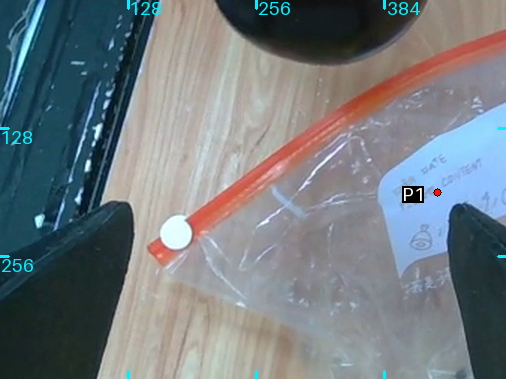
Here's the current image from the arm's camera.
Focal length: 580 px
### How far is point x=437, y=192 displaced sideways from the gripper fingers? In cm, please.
Right 6.3 cm

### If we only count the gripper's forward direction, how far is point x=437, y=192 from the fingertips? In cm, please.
7.3 cm

